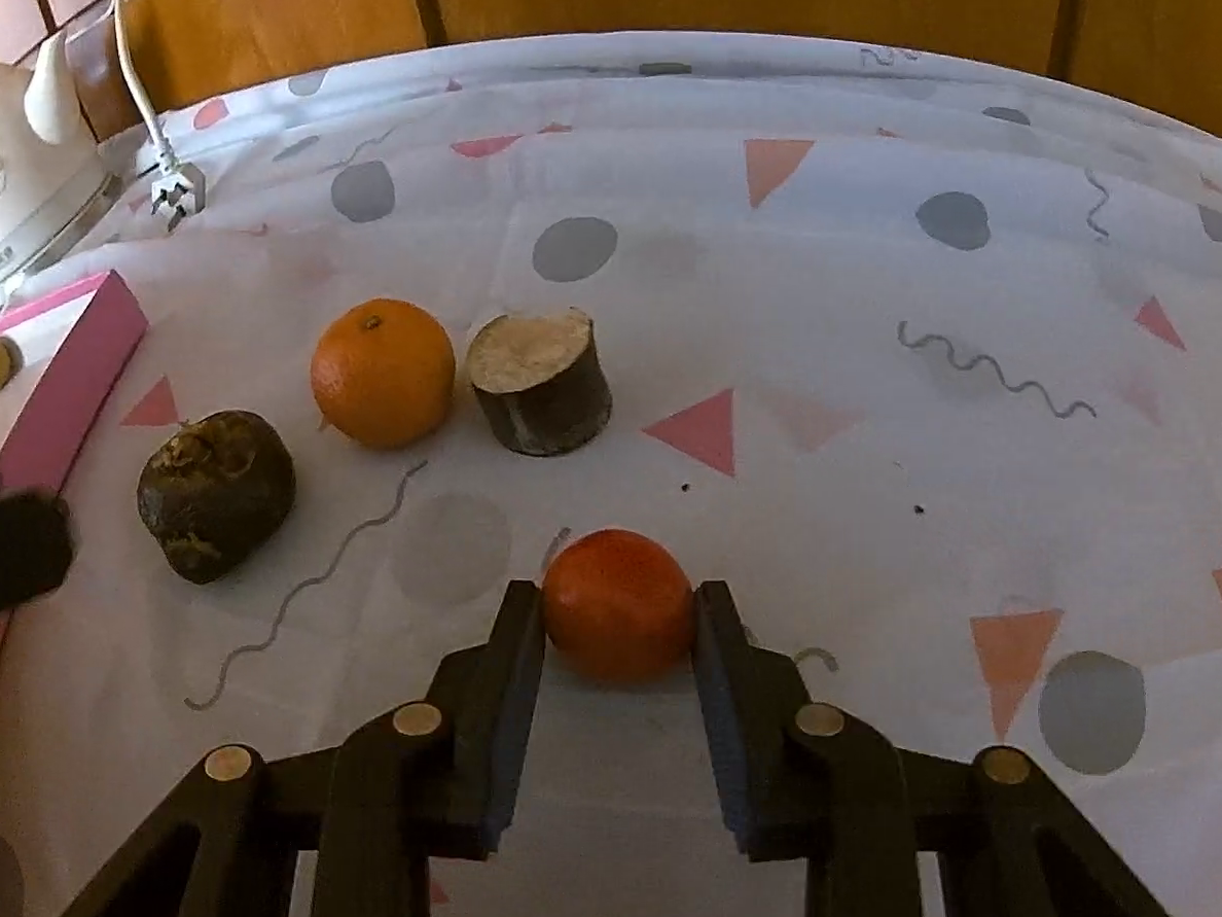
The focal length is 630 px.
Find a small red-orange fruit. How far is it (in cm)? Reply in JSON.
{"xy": [617, 603], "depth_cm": 10.6}
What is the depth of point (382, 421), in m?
0.151
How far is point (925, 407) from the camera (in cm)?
15.6
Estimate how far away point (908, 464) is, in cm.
14.5
